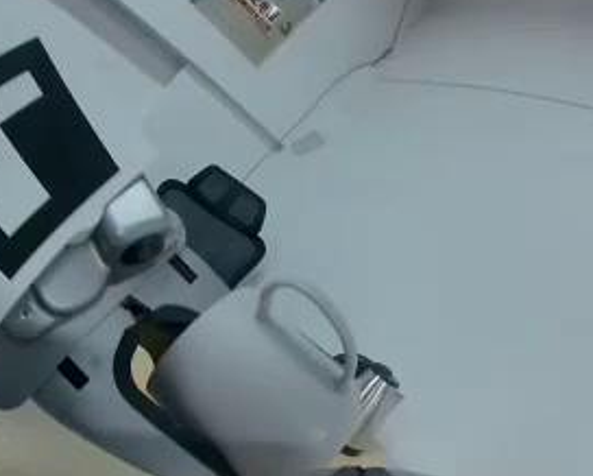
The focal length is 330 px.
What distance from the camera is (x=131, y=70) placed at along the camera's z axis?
1.34 metres

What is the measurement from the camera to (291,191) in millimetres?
1605

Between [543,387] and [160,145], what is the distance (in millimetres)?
1666

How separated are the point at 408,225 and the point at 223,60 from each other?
42.87 inches

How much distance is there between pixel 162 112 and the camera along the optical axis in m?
1.45

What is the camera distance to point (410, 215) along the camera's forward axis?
41.93 inches

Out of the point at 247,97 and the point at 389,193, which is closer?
the point at 389,193

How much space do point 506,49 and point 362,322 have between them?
4.177ft

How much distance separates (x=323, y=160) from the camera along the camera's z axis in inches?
61.35

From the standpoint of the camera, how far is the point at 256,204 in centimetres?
134.2

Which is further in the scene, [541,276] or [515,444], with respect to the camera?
[541,276]

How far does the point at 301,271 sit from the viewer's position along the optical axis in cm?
127.3

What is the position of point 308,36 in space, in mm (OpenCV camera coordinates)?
(31, -982, 1554)

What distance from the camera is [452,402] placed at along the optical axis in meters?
0.68

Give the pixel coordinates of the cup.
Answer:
(256, 381)

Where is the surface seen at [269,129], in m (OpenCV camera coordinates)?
(-0.139, -0.529, 1.651)

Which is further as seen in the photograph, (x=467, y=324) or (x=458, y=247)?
(x=458, y=247)

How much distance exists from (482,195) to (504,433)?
688mm
